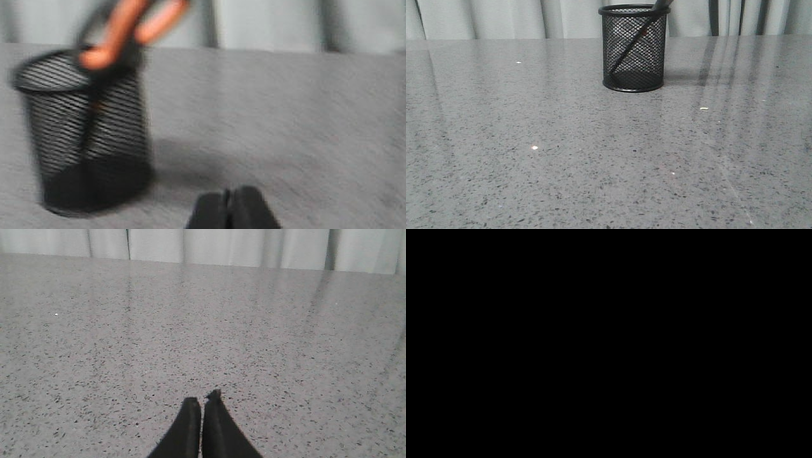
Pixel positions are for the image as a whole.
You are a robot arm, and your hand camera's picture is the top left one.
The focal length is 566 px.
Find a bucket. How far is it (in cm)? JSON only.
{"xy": [87, 136], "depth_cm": 36.4}
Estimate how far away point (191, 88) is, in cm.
58.0
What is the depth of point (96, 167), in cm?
37.4
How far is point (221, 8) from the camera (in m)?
0.686
